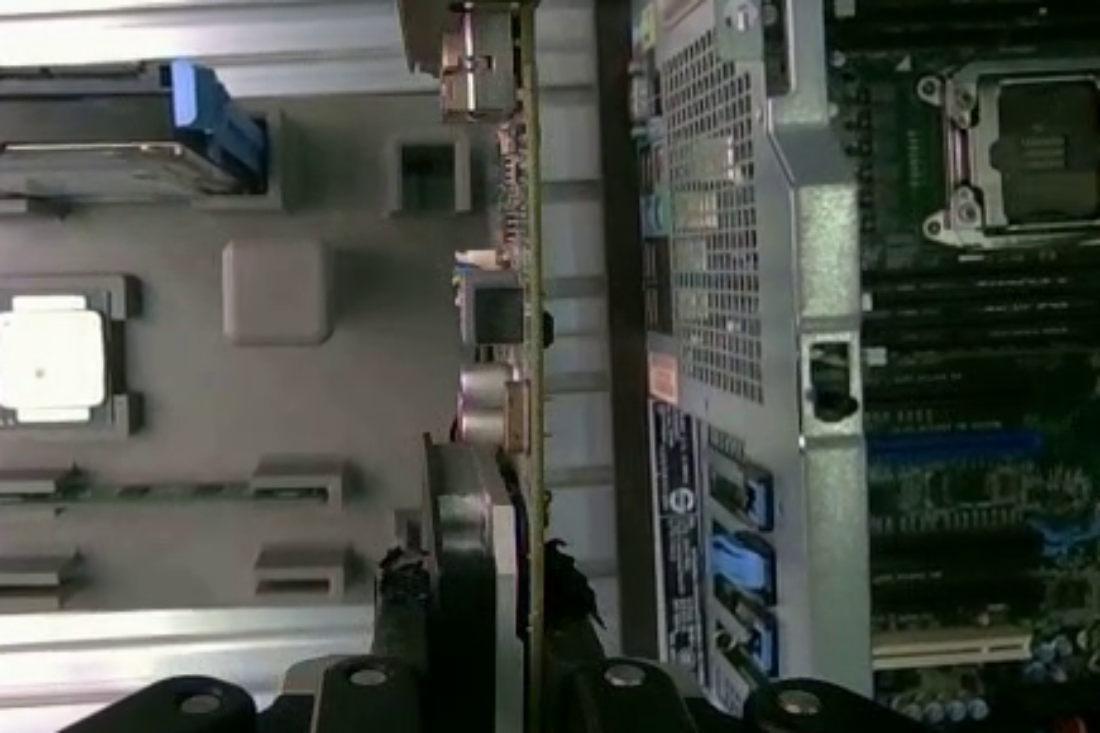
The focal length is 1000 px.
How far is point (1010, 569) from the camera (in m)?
0.406
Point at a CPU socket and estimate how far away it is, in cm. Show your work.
Pixel: (1045, 132)
Edge pixels: (1039, 58), (1046, 245)
Size in the image = sqrt((1046 - 1039)^2 + (245 - 58)^2) = 187 px
True size: about 7.5 cm
Depth = focal length * true size / size in the image = 1000 * 7.5 / 187 = 40.1 cm
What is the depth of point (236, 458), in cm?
40.9
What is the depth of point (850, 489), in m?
0.249
